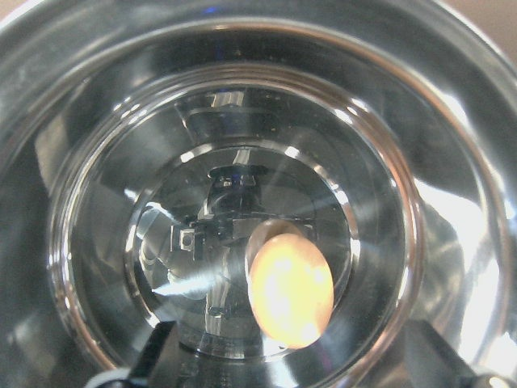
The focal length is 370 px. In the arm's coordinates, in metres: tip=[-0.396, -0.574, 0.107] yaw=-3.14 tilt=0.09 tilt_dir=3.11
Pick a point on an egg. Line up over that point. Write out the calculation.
Egg: pixel (289, 287)
Going straight down, the gripper lands at: (288, 327)
Offset right in the picture ≈ 0.001 m
Offset up in the picture ≈ 0.016 m
Picture right, in the arm's axes = (cos(yaw), sin(yaw)) = (cos(-3.14), sin(-3.14)) = (-1.000, -0.002)
Picture up, in the arm's axes = (-sin(yaw), cos(yaw)) = (0.002, -1.000)
Move = offset right · picture right + offset up · picture up = 0.001 · (-1.000, -0.002) + 0.016 · (0.002, -1.000) = (-0.001, -0.016) m
New position = tip + move = (-0.396, -0.574) + (-0.001, -0.016) = (-0.397, -0.590) m
Distance to move = √((-0.001)² + (-0.016)²) = 0.016 m
Lined up to begin with (within 0.02 m)? 0.016 < 0.02, so yes
